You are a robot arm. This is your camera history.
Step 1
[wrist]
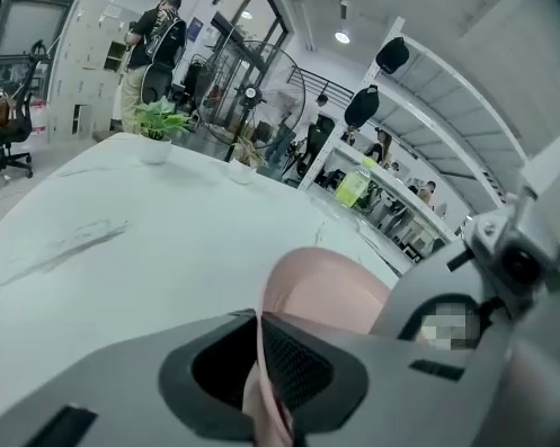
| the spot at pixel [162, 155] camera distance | 23 cm. |
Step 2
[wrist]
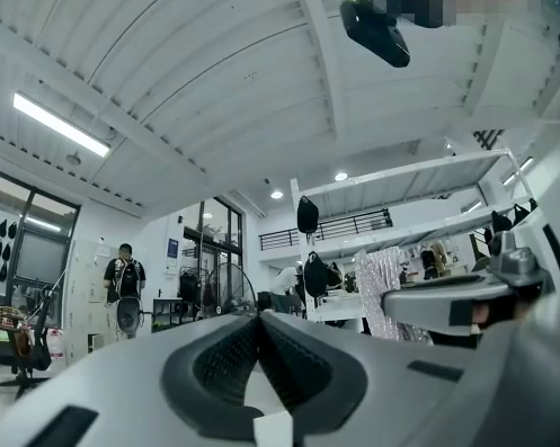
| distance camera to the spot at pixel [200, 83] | 119 cm. |
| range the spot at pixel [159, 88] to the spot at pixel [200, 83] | 40 cm. |
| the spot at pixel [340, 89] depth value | 127 cm. |
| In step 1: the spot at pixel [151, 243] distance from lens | 12 cm. |
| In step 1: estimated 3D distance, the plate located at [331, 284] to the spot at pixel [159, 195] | 25 cm. |
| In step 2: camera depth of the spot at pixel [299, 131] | 192 cm. |
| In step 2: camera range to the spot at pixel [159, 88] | 108 cm. |
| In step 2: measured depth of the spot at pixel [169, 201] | 269 cm. |
